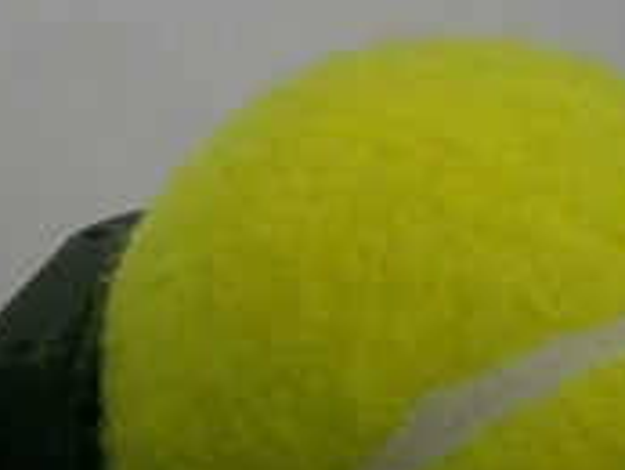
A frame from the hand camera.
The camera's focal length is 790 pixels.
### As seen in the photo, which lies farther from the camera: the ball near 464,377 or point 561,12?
Point 561,12.

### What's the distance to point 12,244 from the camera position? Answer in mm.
About 178 mm.

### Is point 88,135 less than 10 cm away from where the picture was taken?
No.

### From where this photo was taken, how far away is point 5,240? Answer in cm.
About 17.7 cm.

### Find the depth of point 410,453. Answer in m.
About 0.045 m.

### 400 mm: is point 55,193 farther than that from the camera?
No.

